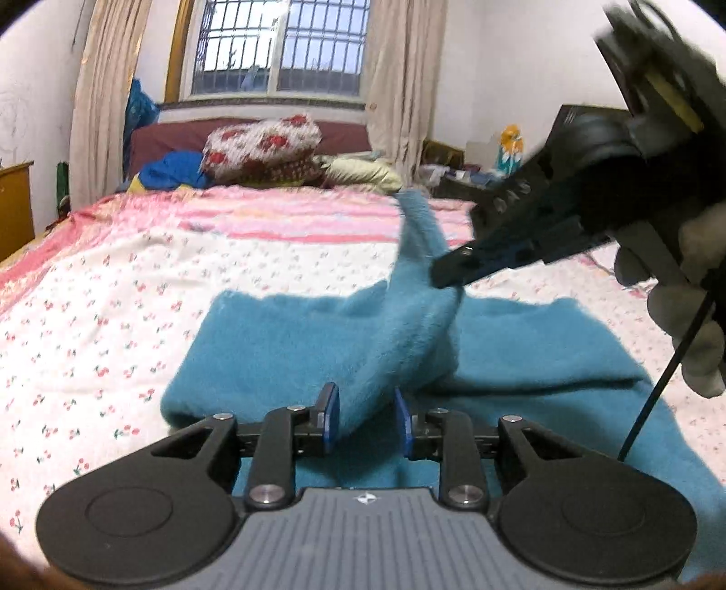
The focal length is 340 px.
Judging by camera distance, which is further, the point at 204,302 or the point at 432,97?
the point at 432,97

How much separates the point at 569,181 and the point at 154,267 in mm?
481

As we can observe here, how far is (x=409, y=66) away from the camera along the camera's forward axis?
70.96 inches

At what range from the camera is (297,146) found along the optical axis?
151.4 cm

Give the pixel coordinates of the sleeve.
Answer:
(408, 327)

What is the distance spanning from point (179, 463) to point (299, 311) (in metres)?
0.26

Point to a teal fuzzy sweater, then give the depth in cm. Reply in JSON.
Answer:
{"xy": [290, 345], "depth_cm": 25.3}

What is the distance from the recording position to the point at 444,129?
216.7 centimetres

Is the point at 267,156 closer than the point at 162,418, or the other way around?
the point at 162,418

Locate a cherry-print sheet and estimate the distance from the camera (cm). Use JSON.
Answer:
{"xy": [90, 317], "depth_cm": 27.9}

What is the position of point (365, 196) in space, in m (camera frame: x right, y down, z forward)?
(-0.004, -0.390, 1.070)

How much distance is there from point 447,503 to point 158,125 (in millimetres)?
2433

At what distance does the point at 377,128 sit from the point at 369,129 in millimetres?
57

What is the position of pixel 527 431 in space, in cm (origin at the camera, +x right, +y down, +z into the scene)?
(4.6, 3.3, 8.5)

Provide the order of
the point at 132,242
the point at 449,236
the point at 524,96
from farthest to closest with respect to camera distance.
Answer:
1. the point at 524,96
2. the point at 449,236
3. the point at 132,242

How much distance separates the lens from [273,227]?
662 mm

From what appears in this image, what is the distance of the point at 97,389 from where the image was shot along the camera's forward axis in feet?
0.68

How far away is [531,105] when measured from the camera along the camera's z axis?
153.1 cm

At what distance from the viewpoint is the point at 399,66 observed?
178.5 cm

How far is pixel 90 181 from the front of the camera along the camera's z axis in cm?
145.1
